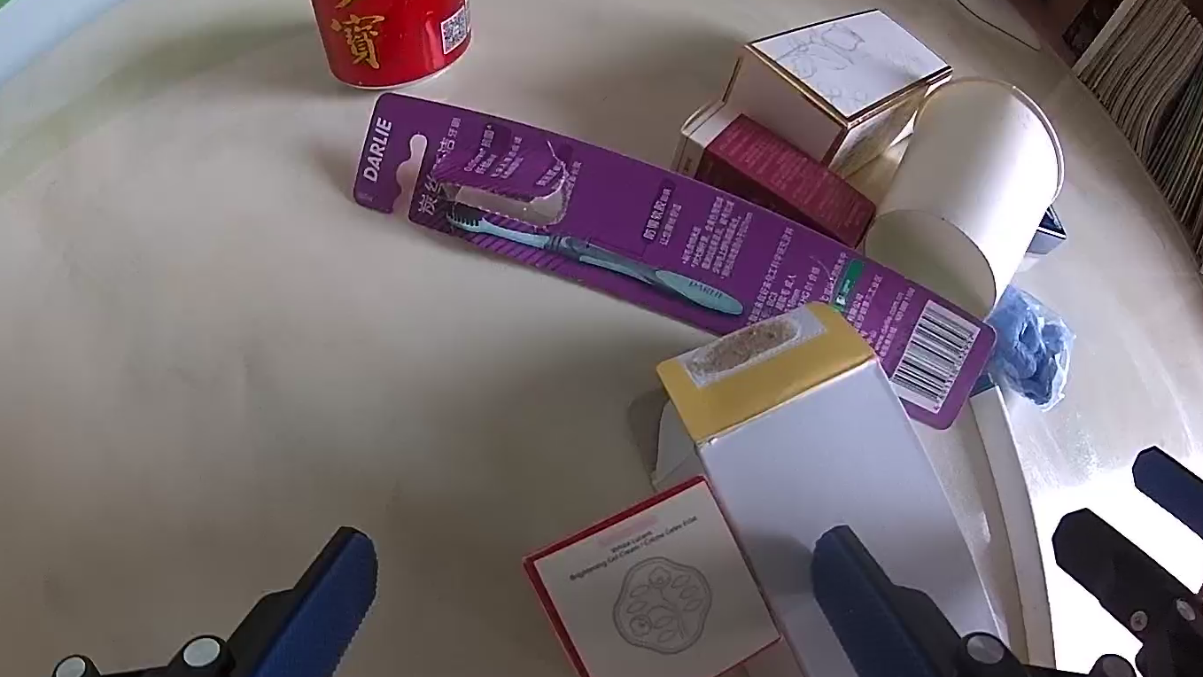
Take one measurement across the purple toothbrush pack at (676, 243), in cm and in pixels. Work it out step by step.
True span ≈ 4.4 cm
Opposite edges: (650, 311), (700, 182)
Span in the image = √((700 − 650)² + (311 − 182)²) = 138 px
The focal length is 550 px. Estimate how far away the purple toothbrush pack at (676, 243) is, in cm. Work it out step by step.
Depth = focal length × true span ÷ span in the image = 550 × 4.4 ÷ 138 = 17.5 cm
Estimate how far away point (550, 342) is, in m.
0.166
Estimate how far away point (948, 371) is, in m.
0.162
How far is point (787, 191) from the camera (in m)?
0.160
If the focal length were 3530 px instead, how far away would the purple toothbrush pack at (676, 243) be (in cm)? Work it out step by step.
Depth = focal length × true span ÷ span in the image = 3530 × 4.4 ÷ 138 = 112.6 cm
